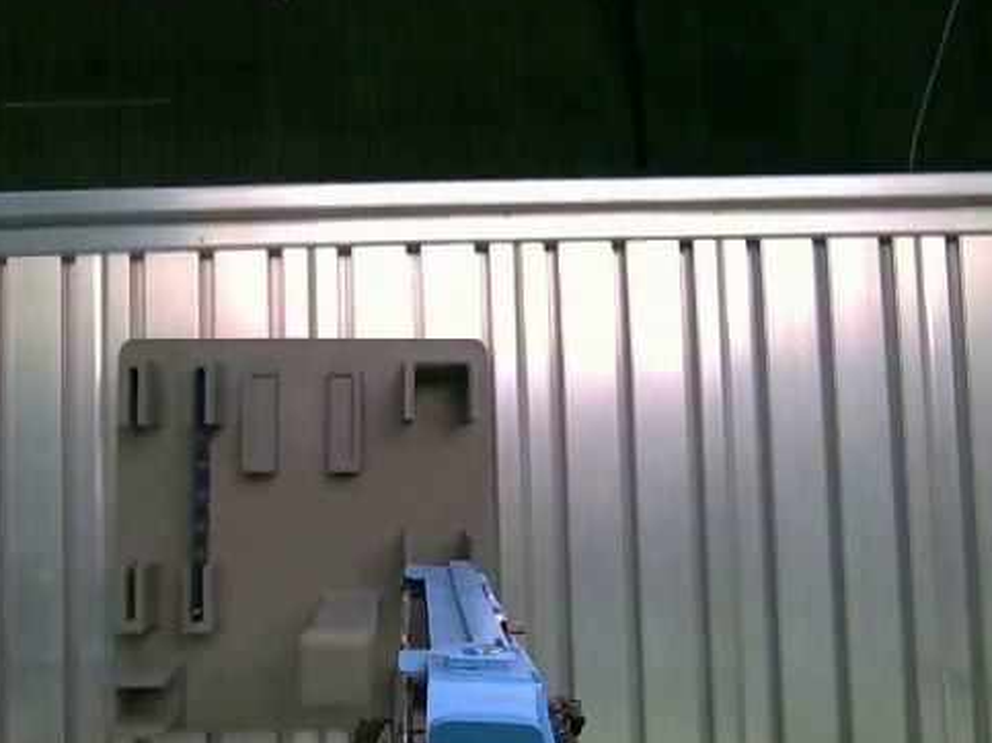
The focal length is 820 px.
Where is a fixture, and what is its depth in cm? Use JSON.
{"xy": [304, 530], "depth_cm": 44.9}
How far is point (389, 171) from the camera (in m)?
1.260
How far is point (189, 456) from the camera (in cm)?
44.9
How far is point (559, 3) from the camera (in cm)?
128.0
